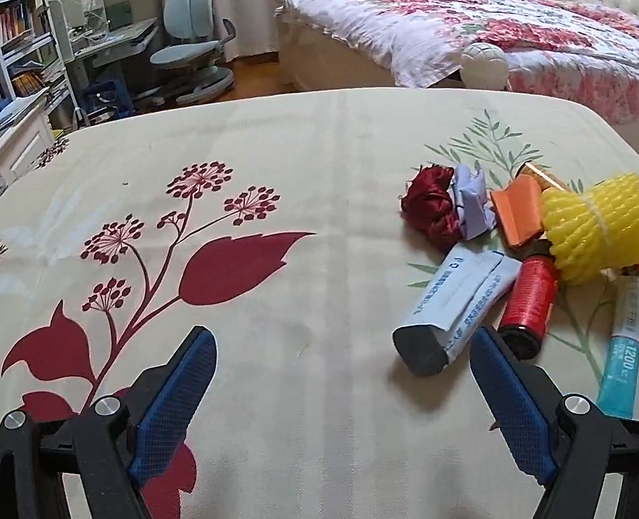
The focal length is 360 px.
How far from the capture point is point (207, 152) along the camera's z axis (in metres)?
0.314

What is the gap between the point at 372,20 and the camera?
2.597 feet

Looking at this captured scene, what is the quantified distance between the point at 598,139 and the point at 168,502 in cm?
46.0

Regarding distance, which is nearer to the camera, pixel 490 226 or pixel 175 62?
pixel 490 226

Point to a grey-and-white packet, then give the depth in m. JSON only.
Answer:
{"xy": [456, 309], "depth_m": 0.144}

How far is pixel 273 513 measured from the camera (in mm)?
117

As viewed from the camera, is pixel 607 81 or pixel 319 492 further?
pixel 607 81

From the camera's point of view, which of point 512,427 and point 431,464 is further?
point 431,464

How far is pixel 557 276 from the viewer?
0.515ft

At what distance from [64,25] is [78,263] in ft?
6.373

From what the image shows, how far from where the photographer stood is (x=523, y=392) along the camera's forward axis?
0.076 m

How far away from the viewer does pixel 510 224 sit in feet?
0.649

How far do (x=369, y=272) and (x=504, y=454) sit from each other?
0.117 metres

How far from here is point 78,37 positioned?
56.50 inches

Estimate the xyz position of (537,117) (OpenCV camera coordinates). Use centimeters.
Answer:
(23.2, -15.0, 32.0)

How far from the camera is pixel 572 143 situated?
0.282 metres

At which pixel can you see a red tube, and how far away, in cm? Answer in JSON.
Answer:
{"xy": [529, 297], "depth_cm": 14.8}

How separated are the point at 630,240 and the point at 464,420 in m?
0.118

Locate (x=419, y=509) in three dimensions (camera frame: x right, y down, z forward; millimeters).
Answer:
(36, 97, 113)
